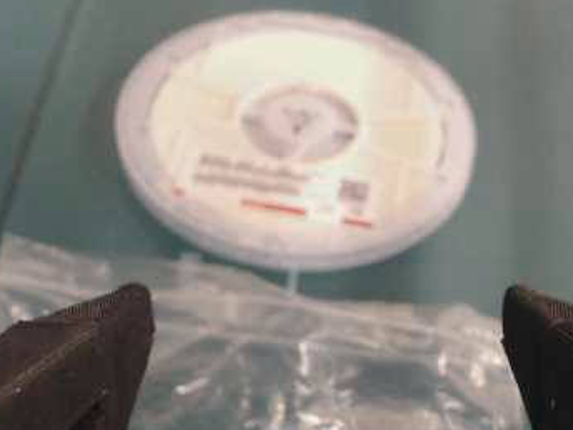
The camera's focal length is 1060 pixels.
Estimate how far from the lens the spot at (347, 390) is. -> 412 mm.
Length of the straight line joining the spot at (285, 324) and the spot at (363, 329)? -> 32 mm.
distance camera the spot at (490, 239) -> 476 mm.
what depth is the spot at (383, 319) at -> 438 mm.
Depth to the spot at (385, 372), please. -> 419 mm.
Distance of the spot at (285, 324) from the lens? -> 432 mm.
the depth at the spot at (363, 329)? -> 434 mm.
